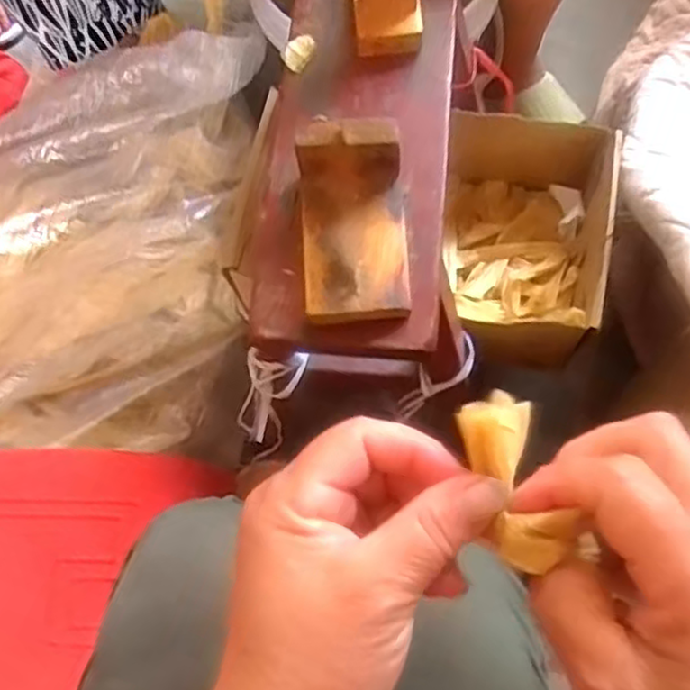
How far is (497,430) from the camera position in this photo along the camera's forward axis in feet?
0.741

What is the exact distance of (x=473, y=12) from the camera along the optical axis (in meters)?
0.746

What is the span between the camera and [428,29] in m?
0.508

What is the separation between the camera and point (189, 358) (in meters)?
0.790

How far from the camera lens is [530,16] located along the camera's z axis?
85.5 cm

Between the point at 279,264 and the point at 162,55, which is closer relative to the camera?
the point at 279,264

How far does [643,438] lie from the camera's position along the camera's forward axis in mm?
221

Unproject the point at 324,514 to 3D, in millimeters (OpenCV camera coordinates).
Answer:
(-7, 56, 234)

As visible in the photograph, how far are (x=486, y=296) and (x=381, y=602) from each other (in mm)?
525

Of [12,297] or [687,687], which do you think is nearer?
[687,687]

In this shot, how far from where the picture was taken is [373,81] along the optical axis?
50.9 cm

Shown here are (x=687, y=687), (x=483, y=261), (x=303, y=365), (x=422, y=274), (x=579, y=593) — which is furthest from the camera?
(x=483, y=261)

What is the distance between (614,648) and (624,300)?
0.717m

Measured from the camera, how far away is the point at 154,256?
75.1 centimetres

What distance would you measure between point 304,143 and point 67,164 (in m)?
0.460

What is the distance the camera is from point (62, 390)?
0.742 meters

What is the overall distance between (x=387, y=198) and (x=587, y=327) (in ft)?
0.815

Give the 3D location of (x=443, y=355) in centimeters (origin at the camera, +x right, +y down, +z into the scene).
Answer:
(8.3, 0.9, 60.1)

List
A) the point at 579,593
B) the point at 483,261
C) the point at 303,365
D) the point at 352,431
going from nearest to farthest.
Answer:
the point at 579,593, the point at 352,431, the point at 303,365, the point at 483,261

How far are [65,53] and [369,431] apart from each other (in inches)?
31.37

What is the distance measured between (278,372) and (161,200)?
0.267 meters

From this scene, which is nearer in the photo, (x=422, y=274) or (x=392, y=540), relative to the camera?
(x=392, y=540)

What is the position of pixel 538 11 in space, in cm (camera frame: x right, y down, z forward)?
(22.9, -39.6, 85.1)
